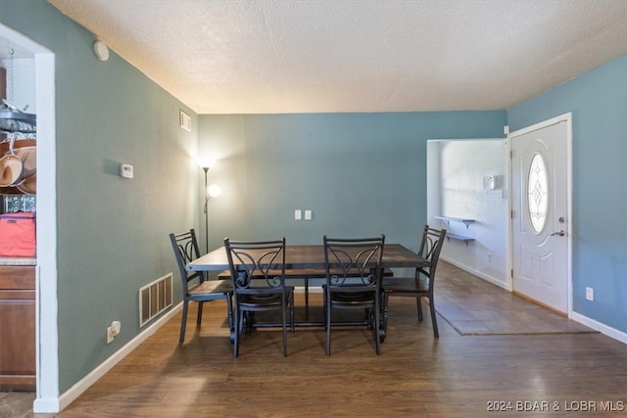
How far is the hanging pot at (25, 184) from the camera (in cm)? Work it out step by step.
Edges: (35, 173), (35, 194)
Actual size: about 14.1 cm
Size in the image = 194 - 173 = 21 px
Focal length: about 280 px
Depth = focal length * actual size / size in the image = 280 * 14.1 / 21 = 188.0 cm
